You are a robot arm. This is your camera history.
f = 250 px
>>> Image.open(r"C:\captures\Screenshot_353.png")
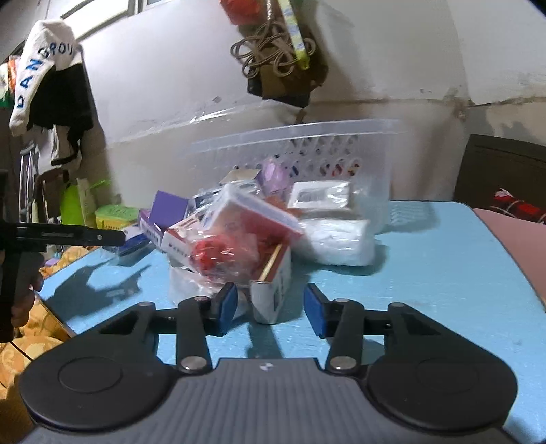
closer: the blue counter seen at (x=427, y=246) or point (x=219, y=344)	Point (x=219, y=344).
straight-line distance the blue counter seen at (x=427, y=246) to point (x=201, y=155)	28.9 cm.
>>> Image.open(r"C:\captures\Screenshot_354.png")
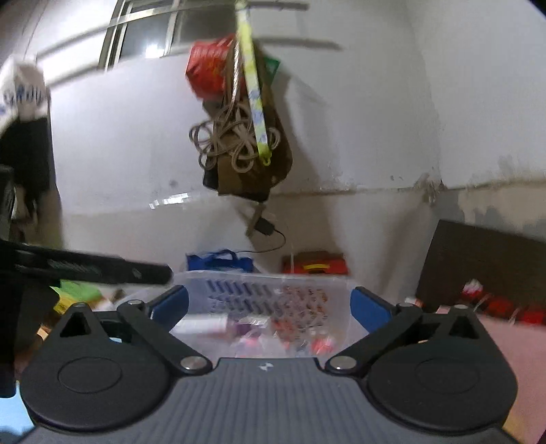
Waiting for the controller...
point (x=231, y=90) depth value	71.9 cm.
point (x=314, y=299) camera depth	34.2 cm.
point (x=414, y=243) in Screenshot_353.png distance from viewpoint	23.7 cm.
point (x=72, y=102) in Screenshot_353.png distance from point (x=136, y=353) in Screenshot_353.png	133.4 cm.
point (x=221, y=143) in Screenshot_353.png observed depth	28.5 cm.
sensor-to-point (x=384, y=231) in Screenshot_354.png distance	102.3 cm.
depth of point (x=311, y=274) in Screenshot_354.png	97.6 cm.
